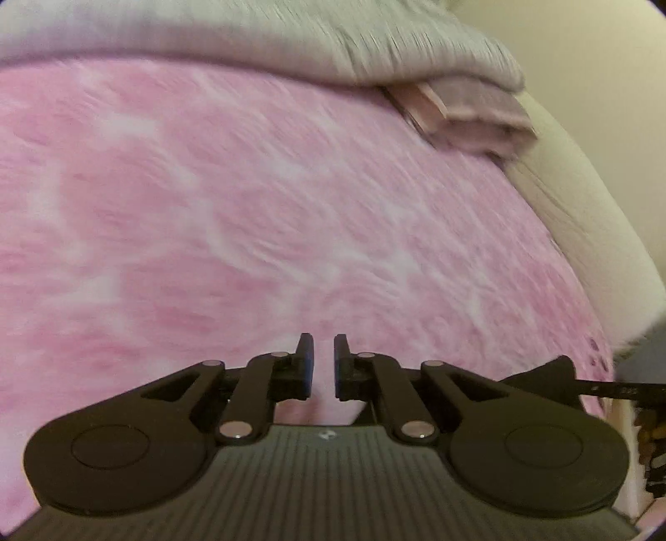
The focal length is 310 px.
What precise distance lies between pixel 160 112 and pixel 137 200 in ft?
0.464

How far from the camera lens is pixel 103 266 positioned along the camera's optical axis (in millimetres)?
178

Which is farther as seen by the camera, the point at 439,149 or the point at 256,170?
the point at 439,149

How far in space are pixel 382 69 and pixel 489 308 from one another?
1.581 ft

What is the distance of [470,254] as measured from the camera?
0.440 metres

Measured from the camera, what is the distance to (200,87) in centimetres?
34.4

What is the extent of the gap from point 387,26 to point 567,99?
2.537ft

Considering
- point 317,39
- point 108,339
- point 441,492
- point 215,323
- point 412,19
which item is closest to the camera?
point 441,492

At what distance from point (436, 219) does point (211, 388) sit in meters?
0.423

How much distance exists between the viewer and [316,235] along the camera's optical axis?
0.980 feet

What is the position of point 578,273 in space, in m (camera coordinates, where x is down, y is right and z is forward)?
(0.018, 0.727, 0.687)

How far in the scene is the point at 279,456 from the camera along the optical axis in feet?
0.177

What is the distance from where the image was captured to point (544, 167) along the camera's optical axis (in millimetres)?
753

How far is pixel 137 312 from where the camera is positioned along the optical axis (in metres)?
0.176

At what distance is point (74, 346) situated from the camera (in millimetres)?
140

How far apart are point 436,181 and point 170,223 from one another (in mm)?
456

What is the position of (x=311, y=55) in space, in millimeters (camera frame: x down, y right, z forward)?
(-360, -28, 444)

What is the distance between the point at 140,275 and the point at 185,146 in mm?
156

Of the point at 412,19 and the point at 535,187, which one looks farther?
the point at 535,187

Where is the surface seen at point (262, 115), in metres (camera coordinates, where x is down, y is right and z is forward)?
(-0.199, -0.085, 0.370)

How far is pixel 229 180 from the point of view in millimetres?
284

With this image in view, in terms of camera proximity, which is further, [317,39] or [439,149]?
[439,149]

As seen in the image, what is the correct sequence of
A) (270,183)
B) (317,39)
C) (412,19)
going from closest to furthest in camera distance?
1. (270,183)
2. (317,39)
3. (412,19)
